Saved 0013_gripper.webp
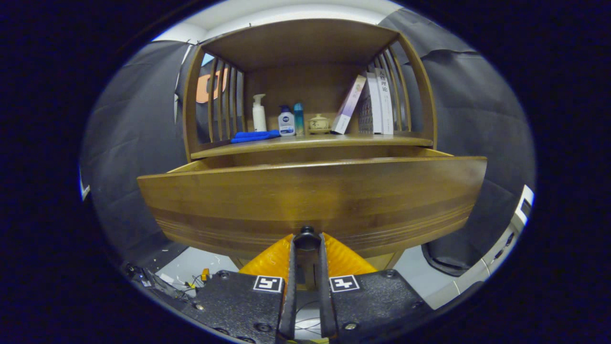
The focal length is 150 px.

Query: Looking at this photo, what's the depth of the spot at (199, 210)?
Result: About 14.1cm.
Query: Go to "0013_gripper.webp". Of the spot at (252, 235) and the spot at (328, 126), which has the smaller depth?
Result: The spot at (252, 235).
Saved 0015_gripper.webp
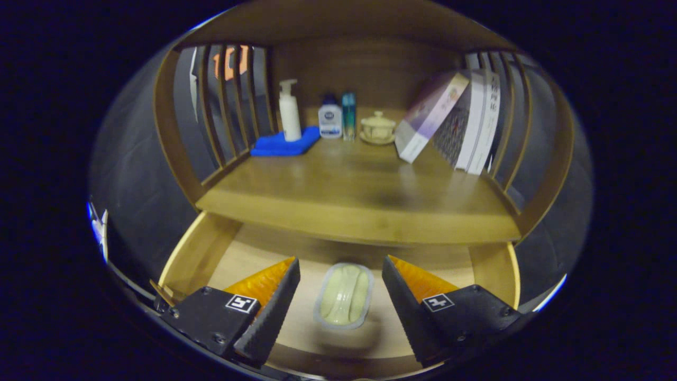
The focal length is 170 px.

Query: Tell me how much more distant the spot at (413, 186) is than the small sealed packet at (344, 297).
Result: About 6.3cm.
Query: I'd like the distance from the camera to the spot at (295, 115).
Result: About 35.8cm.
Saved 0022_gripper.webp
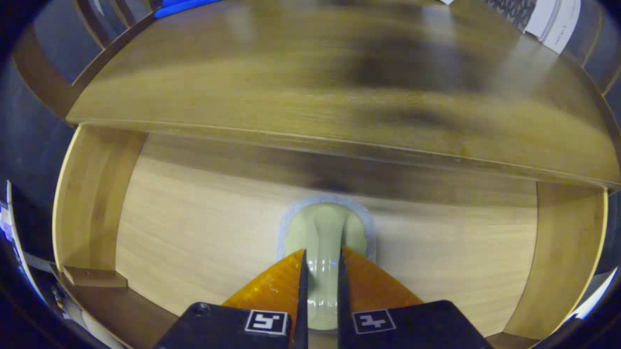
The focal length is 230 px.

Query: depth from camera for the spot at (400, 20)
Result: About 11.3cm.
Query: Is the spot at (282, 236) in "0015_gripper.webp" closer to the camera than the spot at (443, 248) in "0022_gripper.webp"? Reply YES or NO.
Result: NO.
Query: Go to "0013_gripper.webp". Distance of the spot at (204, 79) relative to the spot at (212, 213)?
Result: About 121.0cm.
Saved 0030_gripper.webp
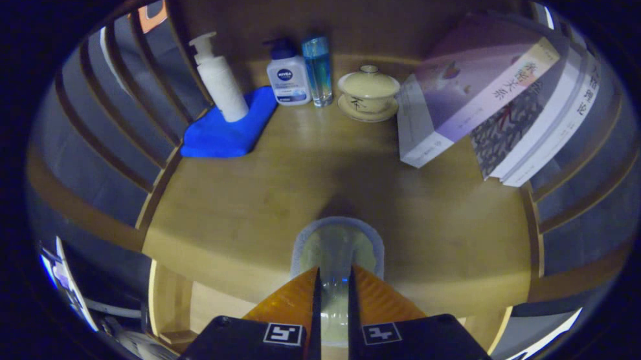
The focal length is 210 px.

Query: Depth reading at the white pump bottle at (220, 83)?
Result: About 24.2cm.
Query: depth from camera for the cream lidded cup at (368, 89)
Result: About 23.1cm.
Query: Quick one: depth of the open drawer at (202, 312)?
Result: About 15.3cm.
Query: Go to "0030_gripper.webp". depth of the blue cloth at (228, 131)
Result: About 28.2cm.
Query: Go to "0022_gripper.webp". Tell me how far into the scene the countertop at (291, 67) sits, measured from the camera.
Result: About 9.6cm.
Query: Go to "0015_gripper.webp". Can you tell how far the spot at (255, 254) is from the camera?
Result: About 25.7cm.
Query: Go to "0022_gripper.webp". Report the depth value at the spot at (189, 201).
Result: About 19.4cm.
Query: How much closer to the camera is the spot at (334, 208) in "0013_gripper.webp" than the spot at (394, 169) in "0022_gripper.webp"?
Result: 4.1cm.
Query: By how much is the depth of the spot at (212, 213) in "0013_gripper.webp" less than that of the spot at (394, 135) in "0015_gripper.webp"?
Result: 24.2cm.
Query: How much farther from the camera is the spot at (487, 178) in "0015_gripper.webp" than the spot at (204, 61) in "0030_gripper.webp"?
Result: 4.1cm.
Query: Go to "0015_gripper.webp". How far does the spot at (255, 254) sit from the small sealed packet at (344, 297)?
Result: About 18.0cm.
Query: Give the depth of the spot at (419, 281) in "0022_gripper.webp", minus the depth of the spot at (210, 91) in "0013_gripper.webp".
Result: -16.4cm.
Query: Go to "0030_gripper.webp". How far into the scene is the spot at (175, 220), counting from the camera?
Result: About 22.6cm.
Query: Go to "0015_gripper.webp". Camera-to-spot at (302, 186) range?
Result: About 24.6cm.
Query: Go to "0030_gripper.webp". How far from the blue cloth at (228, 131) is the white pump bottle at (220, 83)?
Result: About 8.7cm.
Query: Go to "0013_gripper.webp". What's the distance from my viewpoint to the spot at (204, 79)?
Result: About 68.6cm.
